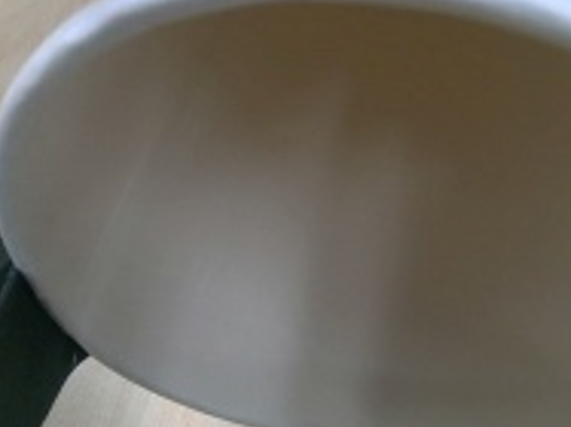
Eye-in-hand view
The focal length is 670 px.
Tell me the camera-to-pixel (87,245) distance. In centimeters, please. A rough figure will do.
8 centimeters.
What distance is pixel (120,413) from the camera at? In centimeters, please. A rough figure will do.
21 centimeters.
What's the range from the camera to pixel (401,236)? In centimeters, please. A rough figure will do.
10 centimeters.
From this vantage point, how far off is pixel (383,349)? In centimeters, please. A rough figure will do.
9 centimeters.
